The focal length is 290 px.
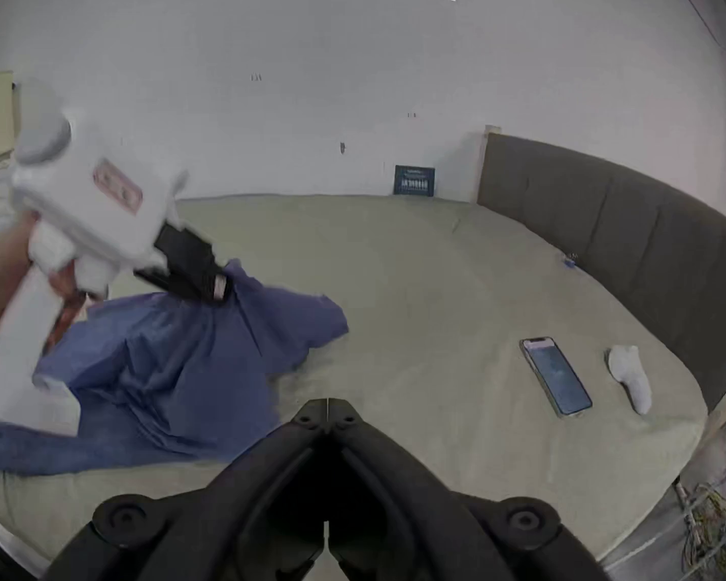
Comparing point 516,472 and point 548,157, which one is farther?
point 548,157

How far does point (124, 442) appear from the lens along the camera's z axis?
0.658 feet

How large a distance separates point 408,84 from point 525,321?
98.4cm

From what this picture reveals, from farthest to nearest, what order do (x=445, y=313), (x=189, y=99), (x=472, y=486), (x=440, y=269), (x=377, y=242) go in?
(x=189, y=99) > (x=377, y=242) > (x=440, y=269) > (x=445, y=313) > (x=472, y=486)

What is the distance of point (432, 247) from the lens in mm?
679

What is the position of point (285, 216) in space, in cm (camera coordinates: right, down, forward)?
(-22.6, -21.6, 80.7)

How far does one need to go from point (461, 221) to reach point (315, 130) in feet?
2.112

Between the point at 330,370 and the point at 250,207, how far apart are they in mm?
731

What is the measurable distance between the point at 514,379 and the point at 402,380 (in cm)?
16.1

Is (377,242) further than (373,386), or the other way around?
(377,242)

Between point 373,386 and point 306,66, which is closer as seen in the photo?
point 373,386

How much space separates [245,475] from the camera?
0.060 metres

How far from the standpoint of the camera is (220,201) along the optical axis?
94.4cm

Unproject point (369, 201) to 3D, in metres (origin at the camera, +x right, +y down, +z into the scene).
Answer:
(0.027, -0.316, 0.995)

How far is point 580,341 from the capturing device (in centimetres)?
41.5

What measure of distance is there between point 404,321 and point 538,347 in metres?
0.224

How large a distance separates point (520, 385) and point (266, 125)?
112.2cm

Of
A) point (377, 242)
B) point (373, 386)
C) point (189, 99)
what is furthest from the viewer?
point (189, 99)

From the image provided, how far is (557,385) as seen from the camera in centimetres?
34.3

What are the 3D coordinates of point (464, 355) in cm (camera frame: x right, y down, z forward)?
(14.4, 9.3, 38.9)

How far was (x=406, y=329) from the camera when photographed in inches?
16.84

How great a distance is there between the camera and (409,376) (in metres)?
0.354

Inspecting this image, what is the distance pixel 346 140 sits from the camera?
3.370 ft
